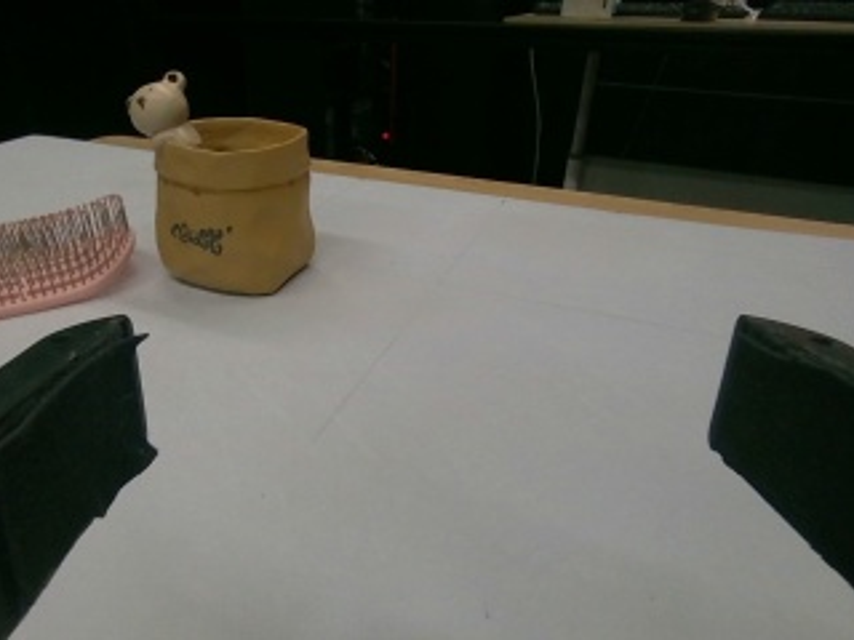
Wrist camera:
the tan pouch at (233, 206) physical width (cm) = 7.8
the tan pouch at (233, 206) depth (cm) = 27.9
